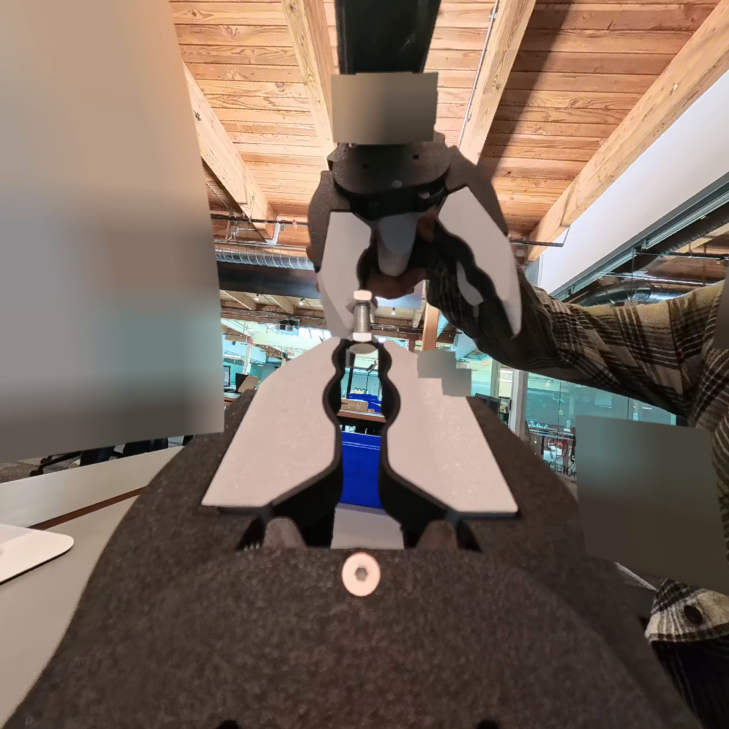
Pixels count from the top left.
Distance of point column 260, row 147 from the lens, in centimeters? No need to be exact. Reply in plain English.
The depth of point column 260, row 147 is 318 cm.
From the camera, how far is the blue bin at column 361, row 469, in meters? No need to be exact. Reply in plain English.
The camera is separated from the blue bin at column 361, row 469 by 0.54 m.
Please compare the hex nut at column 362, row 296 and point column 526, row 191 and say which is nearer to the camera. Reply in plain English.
From the camera's viewpoint, the closer of the hex nut at column 362, row 296 and point column 526, row 191 is the hex nut at column 362, row 296.
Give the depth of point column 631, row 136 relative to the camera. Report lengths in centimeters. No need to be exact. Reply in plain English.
The estimated depth of point column 631, row 136 from the camera is 230 cm.
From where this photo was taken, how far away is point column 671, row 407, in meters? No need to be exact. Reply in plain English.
The estimated depth of point column 671, row 407 from the camera is 0.34 m.
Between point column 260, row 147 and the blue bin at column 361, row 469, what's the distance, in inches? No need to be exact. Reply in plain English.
Point column 260, row 147 and the blue bin at column 361, row 469 sit about 148 in from each other.
